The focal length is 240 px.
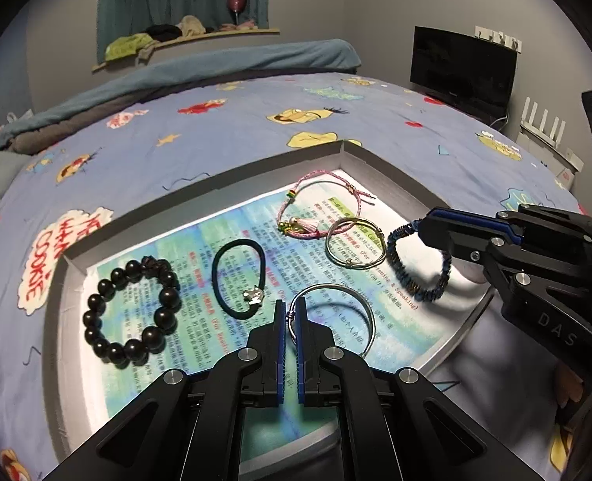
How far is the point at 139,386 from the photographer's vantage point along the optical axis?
10.0 cm

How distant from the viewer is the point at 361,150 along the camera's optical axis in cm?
21.2

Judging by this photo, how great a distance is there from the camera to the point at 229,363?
0.238ft

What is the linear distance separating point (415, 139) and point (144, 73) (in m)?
0.967

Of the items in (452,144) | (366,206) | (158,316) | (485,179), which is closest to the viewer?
(158,316)

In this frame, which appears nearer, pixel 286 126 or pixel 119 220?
pixel 119 220

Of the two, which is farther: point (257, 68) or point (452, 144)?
point (257, 68)

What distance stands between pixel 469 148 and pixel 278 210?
1.278 ft

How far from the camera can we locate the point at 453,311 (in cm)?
13.0

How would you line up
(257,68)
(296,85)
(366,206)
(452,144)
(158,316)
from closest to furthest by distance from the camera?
(158,316), (366,206), (452,144), (296,85), (257,68)

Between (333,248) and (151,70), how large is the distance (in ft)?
3.312

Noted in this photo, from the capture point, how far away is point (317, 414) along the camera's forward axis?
9.5 cm

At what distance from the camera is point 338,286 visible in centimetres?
14.5

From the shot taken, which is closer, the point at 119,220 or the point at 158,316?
the point at 158,316

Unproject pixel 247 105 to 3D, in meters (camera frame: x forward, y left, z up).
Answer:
(0.474, 0.108, 0.305)

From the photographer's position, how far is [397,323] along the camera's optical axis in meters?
0.130

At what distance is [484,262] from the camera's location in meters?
0.089

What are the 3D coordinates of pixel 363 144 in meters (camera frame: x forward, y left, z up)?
(0.305, -0.093, 0.132)

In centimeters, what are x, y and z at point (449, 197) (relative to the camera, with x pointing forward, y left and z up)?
(22.1, -16.7, 4.8)

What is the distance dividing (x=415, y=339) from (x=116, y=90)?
1.087m

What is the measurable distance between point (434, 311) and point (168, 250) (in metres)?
0.199

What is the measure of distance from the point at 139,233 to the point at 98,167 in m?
0.286

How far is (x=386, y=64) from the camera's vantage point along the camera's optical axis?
4.663ft
